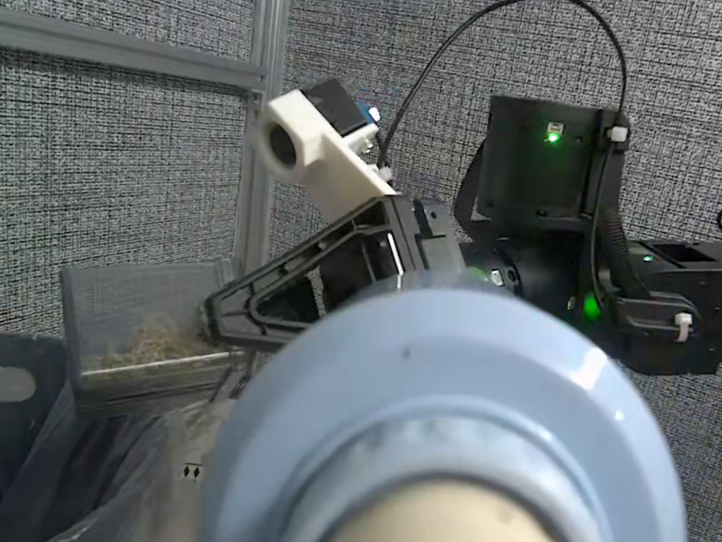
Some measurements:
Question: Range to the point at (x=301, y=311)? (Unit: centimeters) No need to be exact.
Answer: Approximately 22 centimeters.

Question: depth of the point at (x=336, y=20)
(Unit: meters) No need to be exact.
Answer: 0.80 meters, roughly.

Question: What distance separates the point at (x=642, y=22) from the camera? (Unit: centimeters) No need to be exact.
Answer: That's 61 centimeters.

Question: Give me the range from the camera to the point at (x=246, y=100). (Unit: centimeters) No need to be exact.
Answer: 86 centimeters from the camera.

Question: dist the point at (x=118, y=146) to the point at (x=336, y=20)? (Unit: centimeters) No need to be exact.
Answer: They're about 33 centimeters apart.

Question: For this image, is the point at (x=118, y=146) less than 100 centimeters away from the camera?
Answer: yes

